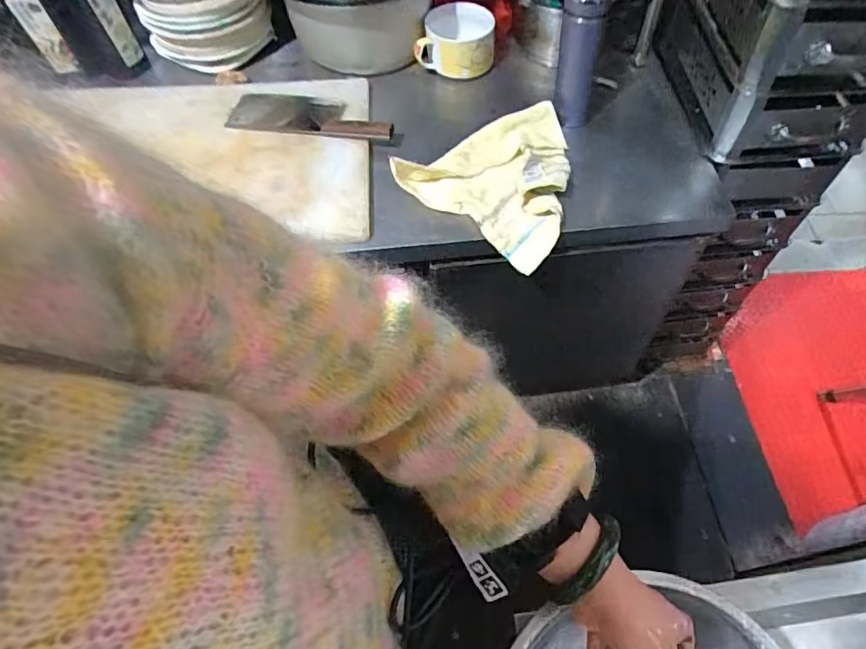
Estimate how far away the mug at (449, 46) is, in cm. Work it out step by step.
Endpoints: (413, 46), (495, 46)
Actual span ~ 16.1 cm
Span in pixels = 495 - 413 = 82 px
Focal length ~ 510 px
Depth = focal length * actual span / span in pixels = 510 * 16.1 / 82 = 100.1 cm
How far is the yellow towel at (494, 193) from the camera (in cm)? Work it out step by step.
Endpoints: (397, 185), (560, 124)
Actual span ~ 29.7 cm
Span in pixels = sqrt((560 - 397)**2 + (185 - 124)**2) = 174 px
Depth = focal length * actual span / span in pixels = 510 * 29.7 / 174 = 87.1 cm
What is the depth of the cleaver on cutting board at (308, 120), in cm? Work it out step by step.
Endpoints: (231, 110), (392, 124)
Actual span ~ 28.6 cm
Span in pixels = sqrt((392 - 231)**2 + (124 - 110)**2) = 162 px
Depth = focal length * actual span / span in pixels = 510 * 28.6 / 162 = 90.0 cm
